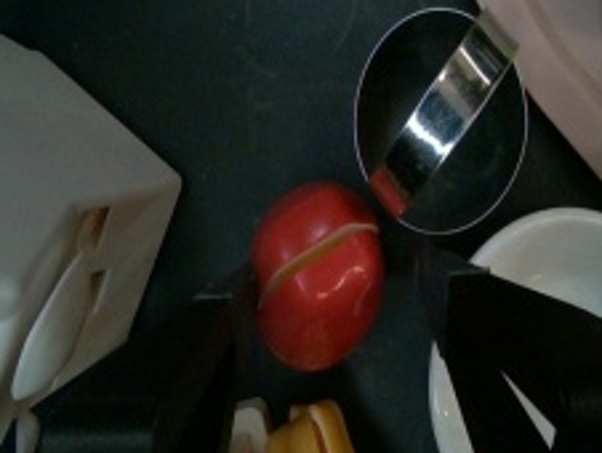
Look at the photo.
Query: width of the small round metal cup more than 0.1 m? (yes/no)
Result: No
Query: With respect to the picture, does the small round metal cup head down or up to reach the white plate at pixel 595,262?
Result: Down
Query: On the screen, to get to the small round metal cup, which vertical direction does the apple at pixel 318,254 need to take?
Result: Up
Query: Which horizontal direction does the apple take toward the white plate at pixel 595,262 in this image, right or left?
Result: Right
